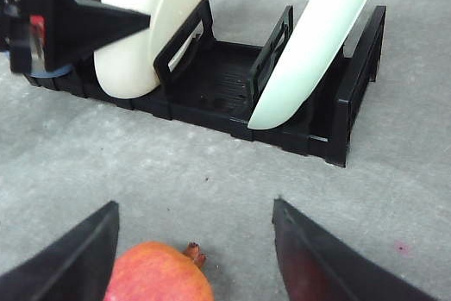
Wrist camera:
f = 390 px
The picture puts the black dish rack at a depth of 424 mm.
